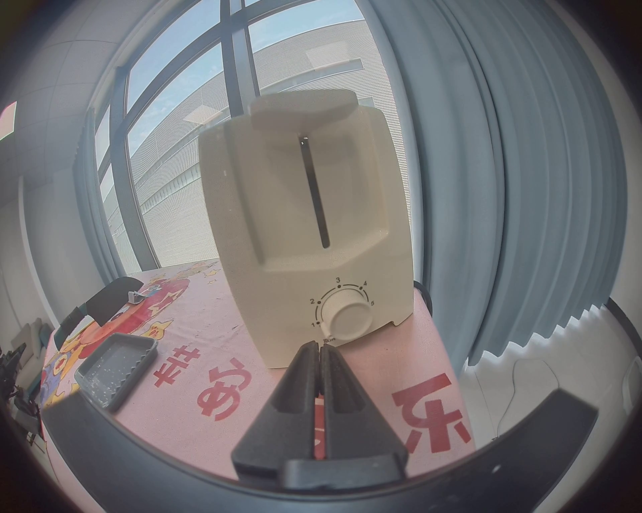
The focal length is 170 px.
1. Of the surface at [464, 186] and the surface at [347, 100], which is a longer way from the camera?
surface at [464, 186]
2. Is the separation between the surface at [181, 159] and the camera under 1300 millimetres? (Y/N)
Y.
3. Estimate how far from the lens the surface at [178, 151] is. (Unit: mm) No need to be exact.
698
4. Please compute the straight-line distance between the surface at [436, 346] and the surface at [383, 121]. (Unit: mm) No need to be exact.
155
5. what depth is the surface at [287, 208] at
(Unit: mm) No need to be exact.
84
